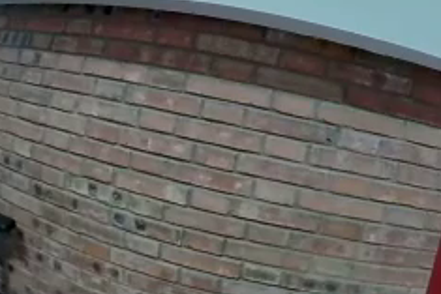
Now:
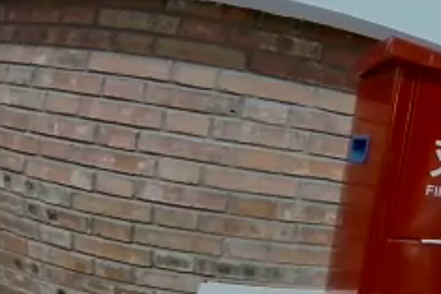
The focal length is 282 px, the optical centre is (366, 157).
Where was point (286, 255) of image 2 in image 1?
[367, 274]
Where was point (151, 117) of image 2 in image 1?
[250, 141]
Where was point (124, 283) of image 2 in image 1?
[210, 292]
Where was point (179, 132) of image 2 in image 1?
[277, 156]
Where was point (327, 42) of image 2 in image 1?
[417, 78]
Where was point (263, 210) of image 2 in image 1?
[351, 232]
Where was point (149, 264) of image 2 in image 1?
[237, 276]
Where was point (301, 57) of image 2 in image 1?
[393, 92]
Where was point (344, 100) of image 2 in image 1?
[430, 133]
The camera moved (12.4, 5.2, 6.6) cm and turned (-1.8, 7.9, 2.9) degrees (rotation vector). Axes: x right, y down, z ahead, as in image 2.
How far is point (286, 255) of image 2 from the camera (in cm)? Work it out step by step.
Same point in image 1: (367, 274)
Lens distortion: too large to triangulate
Depth ≈ 70.9 cm
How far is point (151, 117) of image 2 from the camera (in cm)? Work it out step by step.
Same point in image 1: (250, 141)
Lens distortion: too large to triangulate
Depth ≈ 58.6 cm
